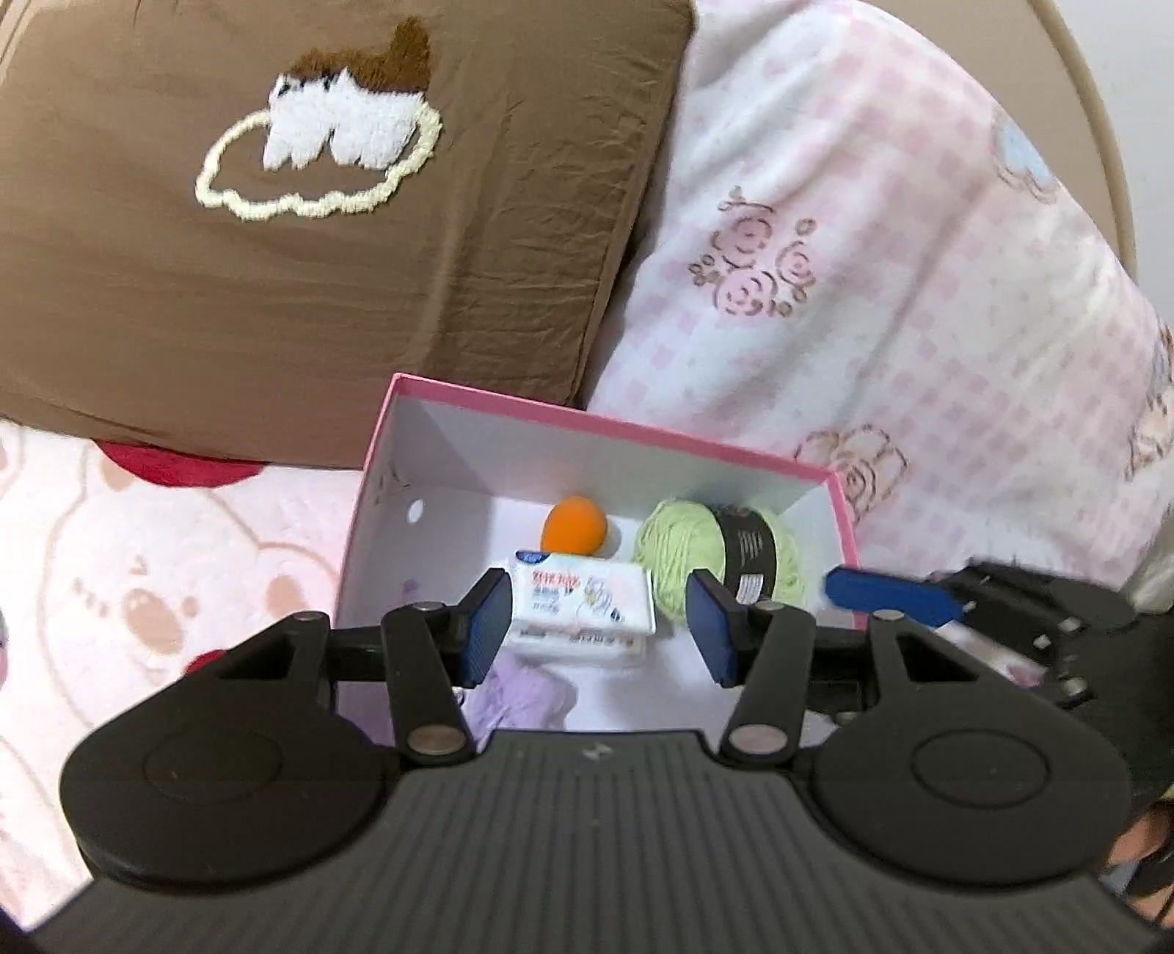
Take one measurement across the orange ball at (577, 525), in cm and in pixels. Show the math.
True span ≈ 4.0 cm
Edges: (544, 523), (607, 528)
Span in pixels = sqrt((607 - 544)^2 + (528 - 523)^2) = 63 px
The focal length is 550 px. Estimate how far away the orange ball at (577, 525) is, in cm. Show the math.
Distance from the camera = focal length * true span / span in pixels = 550 * 4.0 / 63 = 34.9 cm
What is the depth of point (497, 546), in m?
0.355
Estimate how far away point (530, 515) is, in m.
0.375
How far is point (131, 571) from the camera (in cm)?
24.7
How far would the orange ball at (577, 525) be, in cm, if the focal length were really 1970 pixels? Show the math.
Distance from the camera = focal length * true span / span in pixels = 1970 * 4.0 / 63 = 125.1 cm
